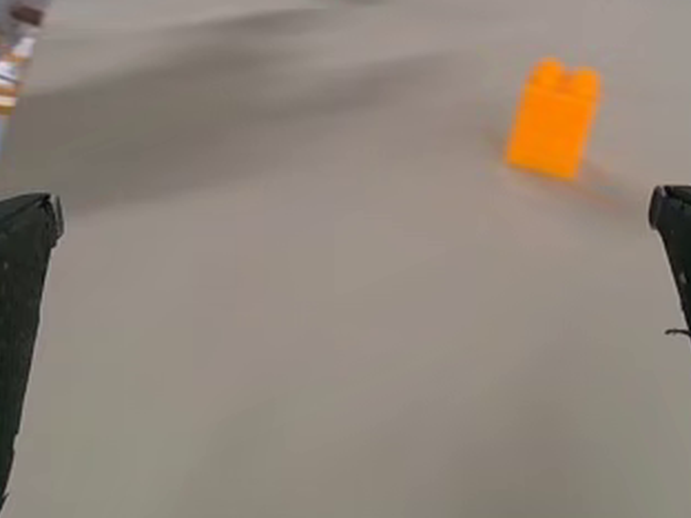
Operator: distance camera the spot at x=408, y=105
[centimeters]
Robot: Roughly 43.7 cm from the viewpoint.
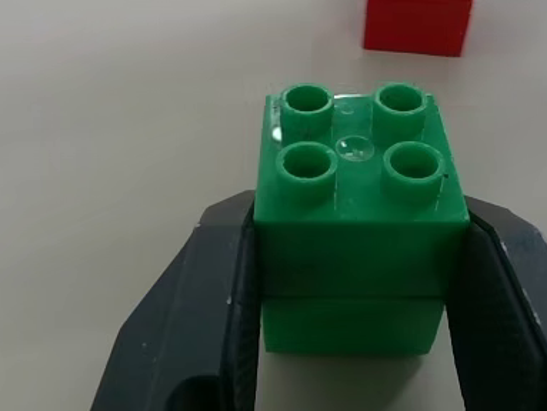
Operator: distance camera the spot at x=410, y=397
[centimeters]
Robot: Roughly 9.9 cm from the viewpoint.
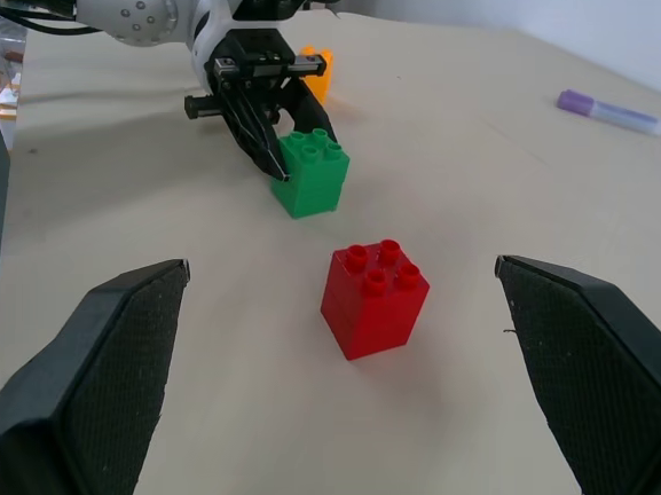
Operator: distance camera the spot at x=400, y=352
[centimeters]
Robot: Roughly 20.9 cm from the viewpoint.
